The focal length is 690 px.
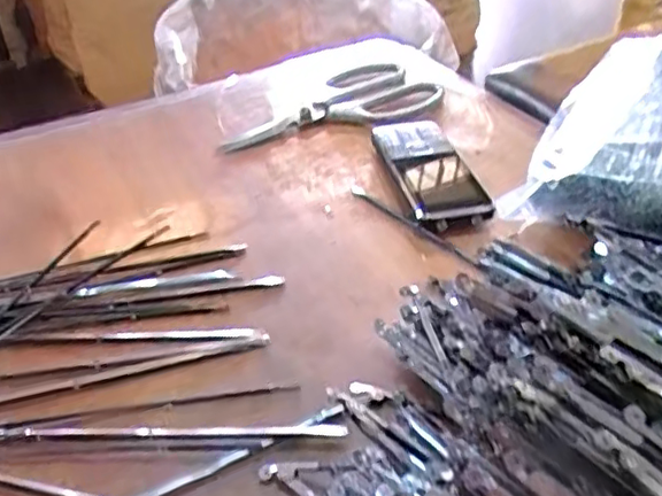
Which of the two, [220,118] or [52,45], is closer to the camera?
[220,118]

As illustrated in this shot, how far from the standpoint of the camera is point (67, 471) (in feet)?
1.019

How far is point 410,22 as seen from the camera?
81.8 cm

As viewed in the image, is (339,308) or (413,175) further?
(413,175)

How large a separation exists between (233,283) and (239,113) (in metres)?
0.213

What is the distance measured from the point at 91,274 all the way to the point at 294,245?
0.417 feet

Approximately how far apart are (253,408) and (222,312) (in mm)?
72

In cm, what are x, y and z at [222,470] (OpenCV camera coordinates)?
(-4.9, 10.1, 31.2)

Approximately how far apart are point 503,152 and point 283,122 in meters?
0.177

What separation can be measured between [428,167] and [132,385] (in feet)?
0.813

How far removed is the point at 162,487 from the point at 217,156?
0.921ft

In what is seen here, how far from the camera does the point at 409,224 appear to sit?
0.450m

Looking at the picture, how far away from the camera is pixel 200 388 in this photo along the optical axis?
1.153 feet

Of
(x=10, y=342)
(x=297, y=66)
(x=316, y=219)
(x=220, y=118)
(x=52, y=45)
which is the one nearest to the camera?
(x=10, y=342)

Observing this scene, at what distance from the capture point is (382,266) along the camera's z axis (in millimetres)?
425

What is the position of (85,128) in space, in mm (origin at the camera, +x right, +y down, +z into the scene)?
(-200, -98, 556)

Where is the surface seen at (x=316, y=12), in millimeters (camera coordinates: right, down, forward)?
(-20, -326, 955)

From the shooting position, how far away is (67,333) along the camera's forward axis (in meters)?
0.378

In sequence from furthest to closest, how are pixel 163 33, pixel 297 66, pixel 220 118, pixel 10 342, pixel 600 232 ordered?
pixel 163 33
pixel 297 66
pixel 220 118
pixel 10 342
pixel 600 232

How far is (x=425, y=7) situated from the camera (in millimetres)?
804

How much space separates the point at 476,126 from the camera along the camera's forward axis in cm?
55.4

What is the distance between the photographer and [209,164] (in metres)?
0.515

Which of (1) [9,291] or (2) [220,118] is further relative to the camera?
(2) [220,118]
